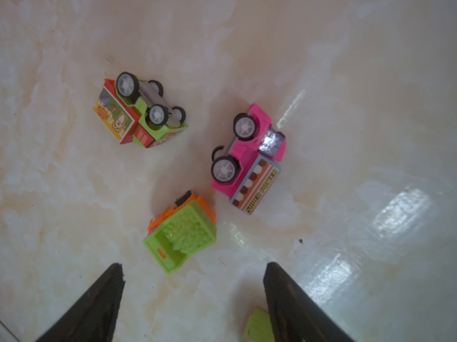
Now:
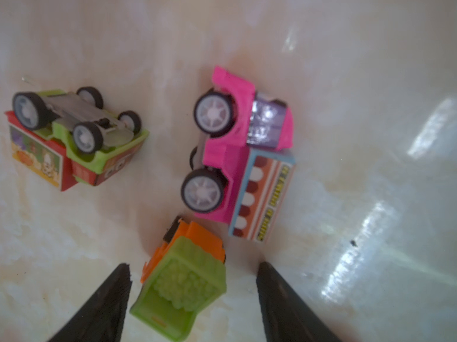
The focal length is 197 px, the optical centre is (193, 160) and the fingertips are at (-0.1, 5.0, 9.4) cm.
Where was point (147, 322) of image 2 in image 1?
[153, 252]
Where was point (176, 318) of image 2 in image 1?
[173, 255]
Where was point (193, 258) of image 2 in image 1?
[201, 215]
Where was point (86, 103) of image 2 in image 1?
[155, 91]
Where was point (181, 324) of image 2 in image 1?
[176, 259]
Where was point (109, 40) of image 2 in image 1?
[183, 58]
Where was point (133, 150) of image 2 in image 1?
[175, 134]
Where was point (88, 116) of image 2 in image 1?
[158, 101]
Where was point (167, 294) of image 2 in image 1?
[173, 236]
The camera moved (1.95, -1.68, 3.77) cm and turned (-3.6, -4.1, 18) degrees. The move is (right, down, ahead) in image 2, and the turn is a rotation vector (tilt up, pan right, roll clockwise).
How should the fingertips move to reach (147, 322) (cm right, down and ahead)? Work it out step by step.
In image 1: (153, 252)
Lens distortion: small
Without the rotation = (153, 252) rotated by (3.6, 4.1, -18) degrees = (195, 242)
Shift in y = 242 - 322 = -80 px
Pixels from centre = 242 - 160 = 82 px
Depth = (focal length · move down - pixels from centre · move ahead) / shift = (197 · (-1.68) - 82 · 3.77) / (-80) = (-330.96 - 309.14) / (-80) = -640.1 / (-80) = 8.0 cm
Right of the camera ≈ -1.9 cm
Down from the camera ≈ 6.2 cm
Offset = (right, down, depth) - fingertips = (-1.9, 6.2, 8.0) - (-0.1, 5.0, 9.4) = (-1.8, 1.2, -1.4) cm
If I closed now, would that point be between the fingertips? yes
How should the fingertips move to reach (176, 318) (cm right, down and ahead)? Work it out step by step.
In image 1: (173, 255)
Lens distortion: small
Without the rotation = (173, 255) rotated by (3.6, 4.1, -18) degrees = (215, 240)
Shift in y = 240 - 318 = -78 px
Pixels from centre = 240 - 160 = 80 px
Depth = (focal length · move down - pixels from centre · move ahead) / shift = (197 · (-1.68) - 80 · 3.77) / (-78) = (-330.96 - 301.6) / (-78) = -632.56 / (-78) = 8.1 cm
Right of the camera ≈ -0.7 cm
Down from the camera ≈ 6.1 cm
Offset = (right, down, depth) - fingertips = (-0.7, 6.1, 8.1) - (-0.1, 5.0, 9.4) = (-0.6, 1.1, -1.3) cm
If I closed now, would that point be between the fingertips? yes
